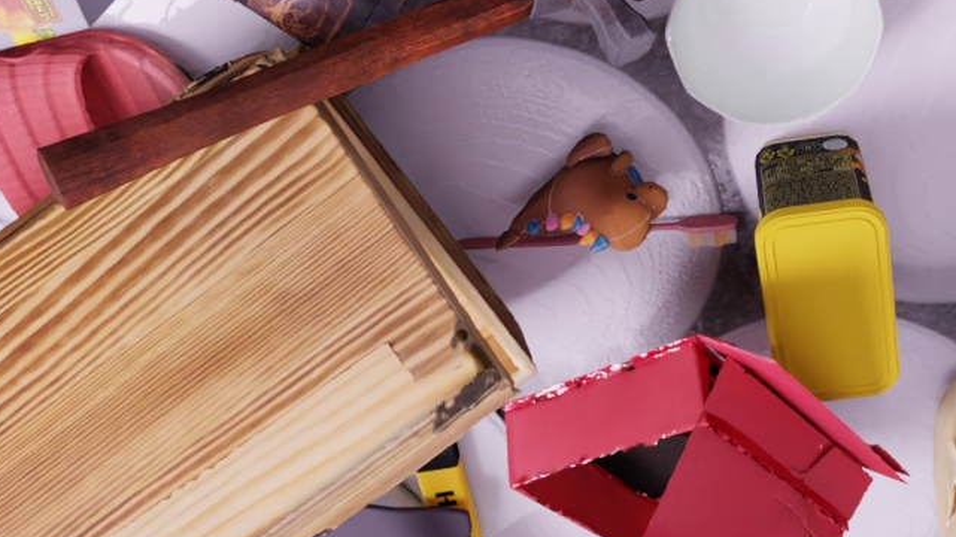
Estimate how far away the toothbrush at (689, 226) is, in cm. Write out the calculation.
Opposite edges: (457, 240), (738, 236)
True size parallel to the image plane ≈ 17.8 cm
Size in the image = √((738 − 457)² + (240 − 236)²) = 281 px
Focal length ≈ 1370 px
Depth = focal length × true size / size in the image = 1370 × 17.8 / 281 = 86.8 cm
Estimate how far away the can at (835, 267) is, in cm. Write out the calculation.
Opposite edges: (812, 135), (841, 399)
True size parallel to the image plane ≈ 15.9 cm
Size in the image = √((841 − 812)² + (399 − 135)²) = 266 px
Depth = focal length × true size / size in the image = 1370 × 15.9 / 266 = 81.9 cm
